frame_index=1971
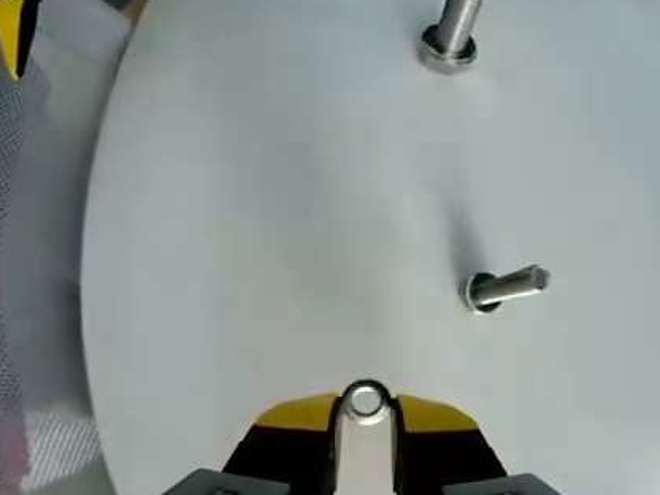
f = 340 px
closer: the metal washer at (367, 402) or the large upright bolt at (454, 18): the metal washer
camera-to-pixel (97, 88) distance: 19.7 centimeters
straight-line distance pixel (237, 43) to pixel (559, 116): 22.2 centimeters
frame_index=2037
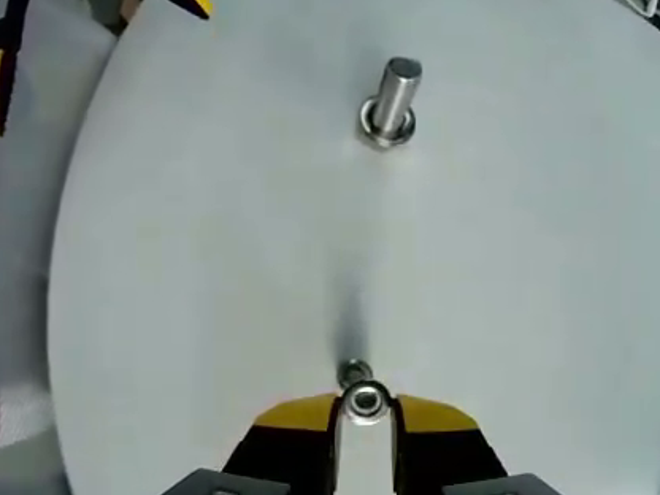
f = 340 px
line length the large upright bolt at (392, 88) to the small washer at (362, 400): 14.5 centimeters
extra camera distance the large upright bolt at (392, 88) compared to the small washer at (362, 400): 3.7 centimeters
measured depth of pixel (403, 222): 19.7 centimeters
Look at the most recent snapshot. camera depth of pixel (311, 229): 19.4 centimeters
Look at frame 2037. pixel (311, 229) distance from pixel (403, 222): 5.4 centimeters
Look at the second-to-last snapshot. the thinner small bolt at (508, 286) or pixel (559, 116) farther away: pixel (559, 116)
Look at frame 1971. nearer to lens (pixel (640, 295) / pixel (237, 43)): pixel (640, 295)
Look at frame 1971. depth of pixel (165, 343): 15.2 centimeters
